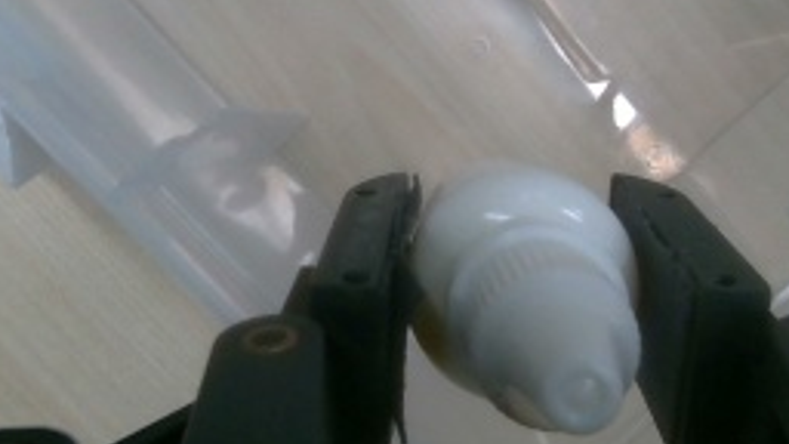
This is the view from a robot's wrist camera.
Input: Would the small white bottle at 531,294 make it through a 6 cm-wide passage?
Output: Yes.
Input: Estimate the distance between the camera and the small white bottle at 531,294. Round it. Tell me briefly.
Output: Roughly 7 cm.
